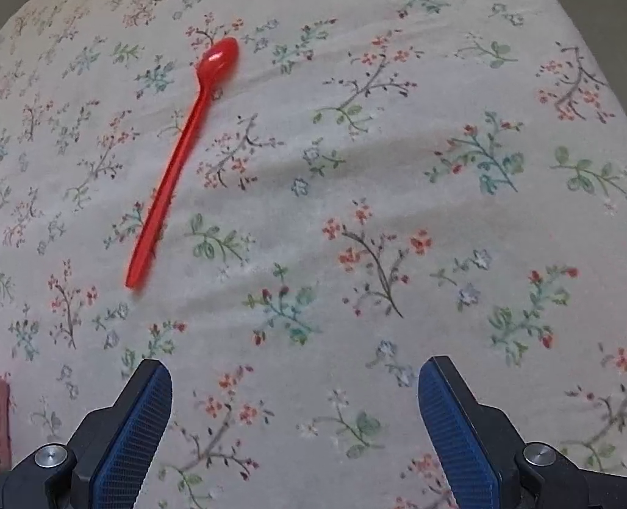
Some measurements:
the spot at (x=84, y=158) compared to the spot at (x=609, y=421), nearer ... the spot at (x=609, y=421)
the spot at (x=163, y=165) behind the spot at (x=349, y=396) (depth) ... 68 millimetres
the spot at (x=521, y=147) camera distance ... 193 millimetres
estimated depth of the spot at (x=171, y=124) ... 268 millimetres
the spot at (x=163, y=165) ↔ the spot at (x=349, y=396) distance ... 178 millimetres
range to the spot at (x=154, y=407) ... 97 millimetres
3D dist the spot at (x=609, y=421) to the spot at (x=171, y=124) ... 303 millimetres
